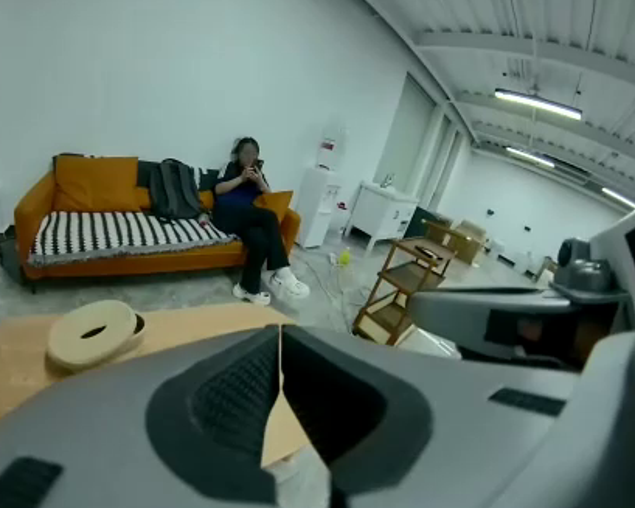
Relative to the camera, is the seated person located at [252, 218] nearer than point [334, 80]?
Yes
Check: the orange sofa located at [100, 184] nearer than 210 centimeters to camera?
Yes
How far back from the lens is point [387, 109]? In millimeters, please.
2685 millimeters
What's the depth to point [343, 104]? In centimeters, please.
217.2 centimeters
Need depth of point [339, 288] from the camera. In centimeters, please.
205.4 centimeters
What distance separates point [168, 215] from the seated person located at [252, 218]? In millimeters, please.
525 millimeters
